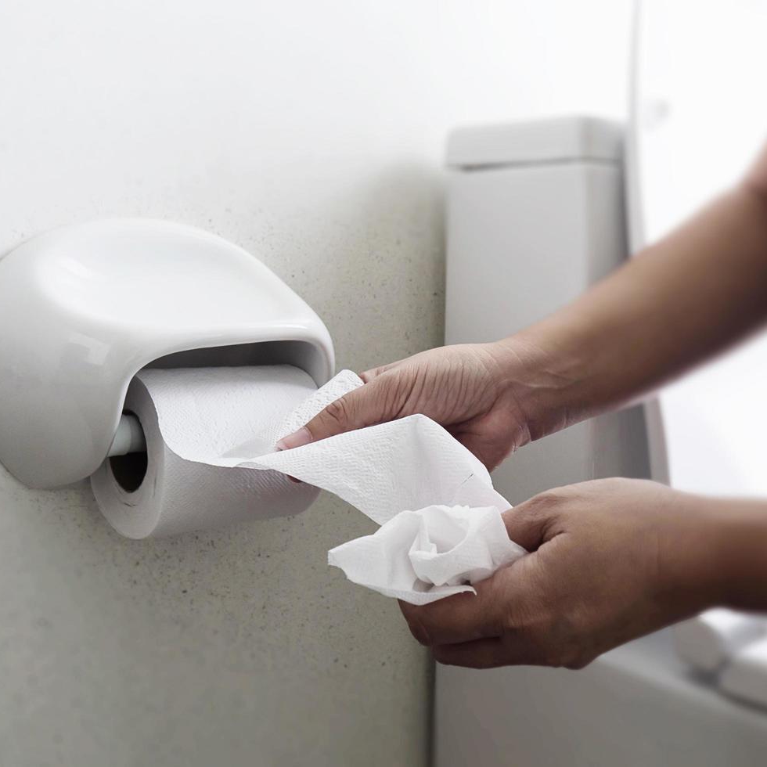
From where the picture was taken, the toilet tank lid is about 45.9 inches away.
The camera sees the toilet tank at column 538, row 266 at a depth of 46.8 inches.
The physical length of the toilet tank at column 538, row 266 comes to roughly 12.8 inches.
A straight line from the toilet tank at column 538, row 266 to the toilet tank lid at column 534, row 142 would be 4.3 inches long.
